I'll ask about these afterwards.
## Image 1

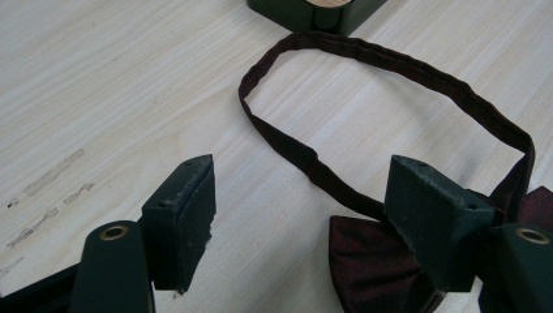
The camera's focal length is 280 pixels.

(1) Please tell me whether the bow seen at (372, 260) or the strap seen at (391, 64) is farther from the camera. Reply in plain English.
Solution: The strap is more distant.
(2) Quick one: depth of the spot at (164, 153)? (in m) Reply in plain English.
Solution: Roughly 0.173 m.
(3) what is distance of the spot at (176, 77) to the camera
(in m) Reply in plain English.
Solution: 0.201 m from the camera.
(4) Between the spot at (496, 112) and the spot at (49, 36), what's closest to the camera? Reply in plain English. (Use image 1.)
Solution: That's the spot at (496, 112).
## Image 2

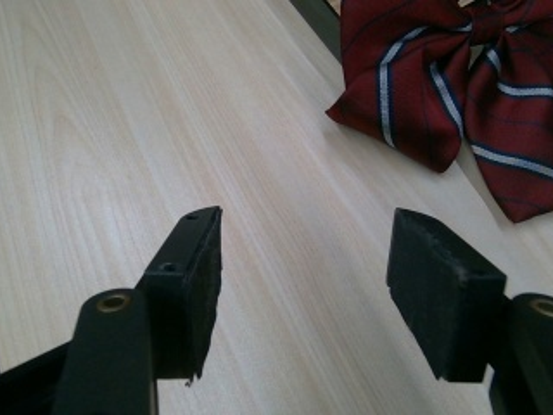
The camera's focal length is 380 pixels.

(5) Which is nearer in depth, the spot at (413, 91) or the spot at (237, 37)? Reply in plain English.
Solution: The closer one is the spot at (413, 91).
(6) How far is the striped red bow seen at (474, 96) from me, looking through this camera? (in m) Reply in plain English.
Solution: Estimated at 0.182 m.
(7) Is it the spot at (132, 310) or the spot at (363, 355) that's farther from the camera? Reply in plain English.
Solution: Probably the spot at (363, 355).
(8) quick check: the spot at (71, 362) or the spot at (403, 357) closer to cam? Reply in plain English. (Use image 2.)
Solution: The spot at (71, 362) is closest.
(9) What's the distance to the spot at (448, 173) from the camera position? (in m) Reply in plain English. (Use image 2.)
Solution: It's 0.190 m away.
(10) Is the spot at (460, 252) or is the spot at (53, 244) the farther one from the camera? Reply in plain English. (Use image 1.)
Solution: It would be the spot at (53, 244).
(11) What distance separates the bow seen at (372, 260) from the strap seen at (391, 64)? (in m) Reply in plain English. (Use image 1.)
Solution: Around 0.126 m, point to point.
